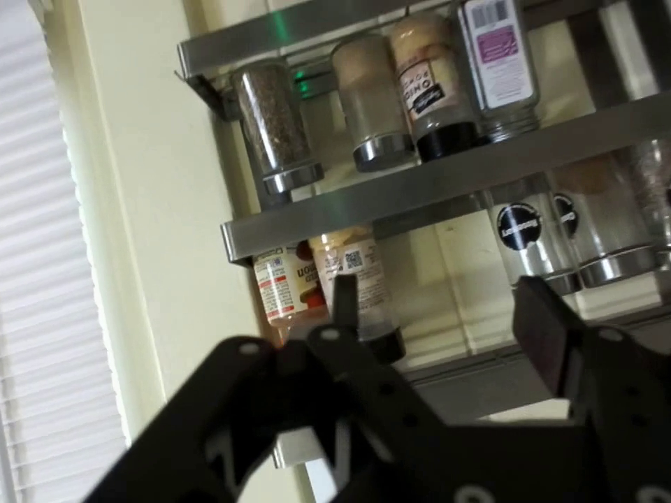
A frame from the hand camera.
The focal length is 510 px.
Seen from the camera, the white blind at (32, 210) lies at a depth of 52.4 centimeters.
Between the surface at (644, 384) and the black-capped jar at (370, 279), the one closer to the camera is the surface at (644, 384).
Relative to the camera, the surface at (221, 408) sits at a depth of 9.7 centimeters.
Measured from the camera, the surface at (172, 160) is 39.9 centimeters away.
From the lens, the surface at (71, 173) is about 52.1 centimeters away.
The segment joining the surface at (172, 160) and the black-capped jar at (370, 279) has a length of 18.8 centimeters.
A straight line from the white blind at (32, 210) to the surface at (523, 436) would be 55.5 centimeters long.
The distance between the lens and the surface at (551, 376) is 14.3 centimeters.
